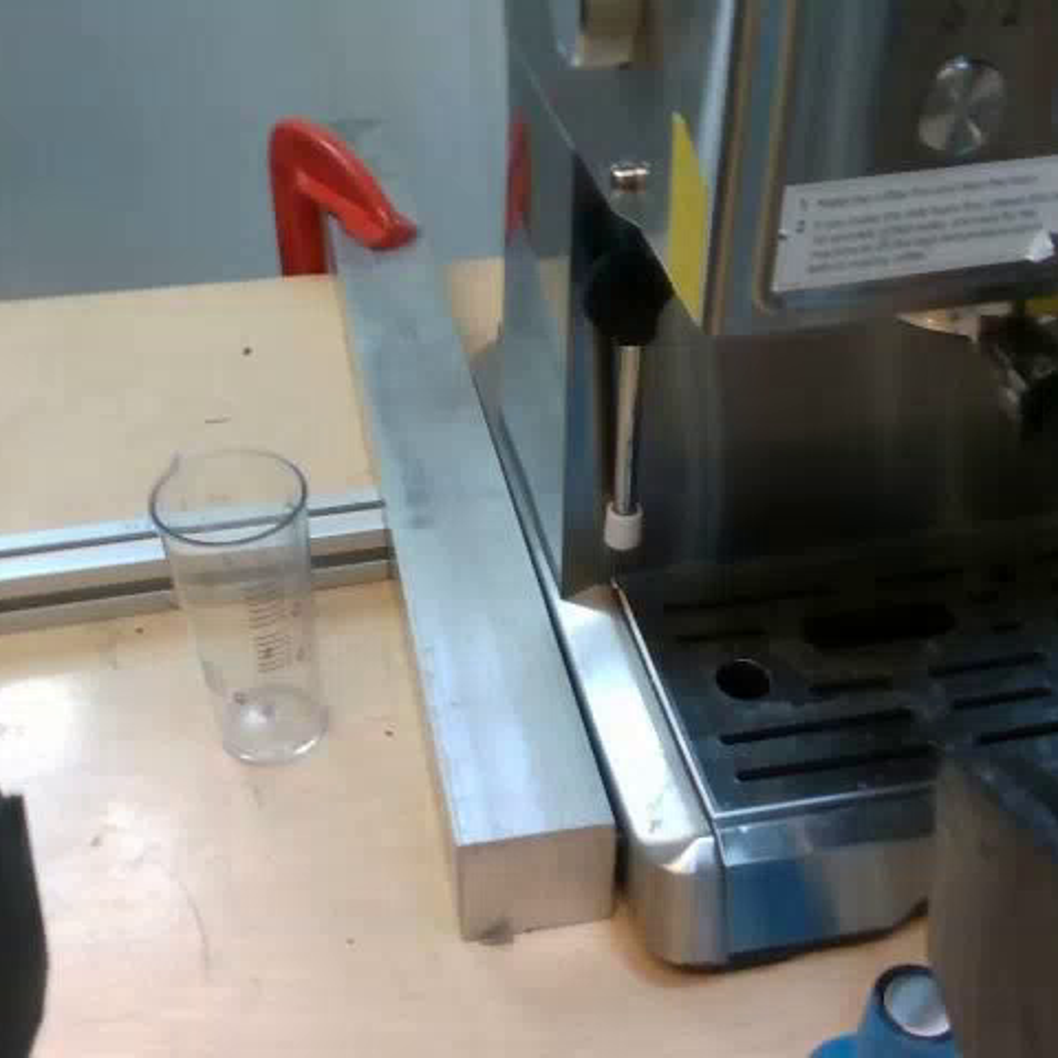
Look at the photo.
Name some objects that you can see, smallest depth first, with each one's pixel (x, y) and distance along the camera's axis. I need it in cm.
- rectangular metal bar: [525, 805]; 41.5 cm
- clear measuring cup: [232, 525]; 46.6 cm
- red clamp: [314, 170]; 73.1 cm

